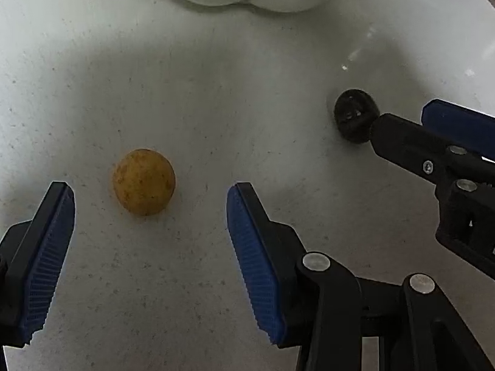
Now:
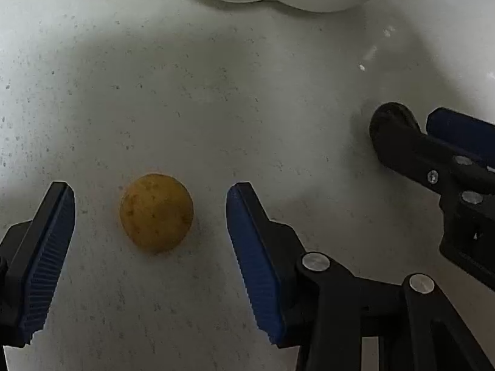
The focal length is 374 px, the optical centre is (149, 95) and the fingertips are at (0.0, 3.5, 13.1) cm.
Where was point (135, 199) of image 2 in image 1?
[125, 169]
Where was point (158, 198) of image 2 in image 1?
[145, 167]
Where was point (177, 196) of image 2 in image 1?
[161, 166]
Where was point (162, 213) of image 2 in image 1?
[148, 179]
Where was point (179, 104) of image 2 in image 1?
[164, 95]
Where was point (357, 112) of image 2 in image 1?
[325, 101]
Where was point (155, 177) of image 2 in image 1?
[143, 151]
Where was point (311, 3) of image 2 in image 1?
[278, 5]
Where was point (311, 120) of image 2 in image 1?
[283, 108]
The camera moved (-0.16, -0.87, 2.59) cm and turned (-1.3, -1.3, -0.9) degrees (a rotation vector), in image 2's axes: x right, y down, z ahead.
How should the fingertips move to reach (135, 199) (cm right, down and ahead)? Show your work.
In image 1: (125, 169)
Lens distortion: small
Corrected for the turn = (125, 169) rotated by (1.3, 1.3, 0.9) degrees = (133, 160)
Shift in y = 160 − 199 = -39 px
Pixels from centre = 160 − 95 = 65 px
Depth = (focal length × move down − pixels from centre × move ahead) ÷ shift = (374 × (-0.87) − 65 × 2.59) ÷ (-39) = (-325.38 − 168.35) ÷ (-39) = -493.73 ÷ (-39) = 12.7 cm
Right of the camera = (x − centre x) × depth ÷ focal length = (135 − 149) × 12.7 ÷ 374 = -0.5 cm
Down from the camera = (y − centre y) × depth ÷ focal length = (199 − 95) × 12.7 ÷ 374 = 3.5 cm
Offset = (right, down, depth) − fingertips = (-0.5, 3.5, 12.7) − (0.0, 3.5, 13.1) = (-0.5, 0.0, -0.4) cm
Would closing now pinch that exact spot? yes
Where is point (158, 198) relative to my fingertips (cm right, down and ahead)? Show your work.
In image 1: (145, 167)
Lens distortion: small
Corrected for the turn = (145, 167) rotated by (1.3, 1.3, 0.9) degrees = (152, 158)
Shift in y = 158 − 198 = -40 px
Pixels from centre = 158 − 95 = 63 px
Depth = (focal length × move down − pixels from centre × move ahead) ÷ shift = (374 × (-0.87) − 63 × 2.59) ÷ (-40) = (-325.38 − 163.17) ÷ (-40) = -488.55 ÷ (-40) = 12.2 cm
Right of the camera = (x − centre x) × depth ÷ focal length = (158 − 149) × 12.2 ÷ 374 = 0.3 cm
Down from the camera = (y − centre y) × depth ÷ focal length = (198 − 95) × 12.2 ÷ 374 = 3.4 cm
Offset = (right, down, depth) − fingertips = (0.3, 3.4, 12.2) − (0.0, 3.5, 13.1) = (0.3, -0.1, -0.9) cm
Would closing now pinch that exact spot? yes
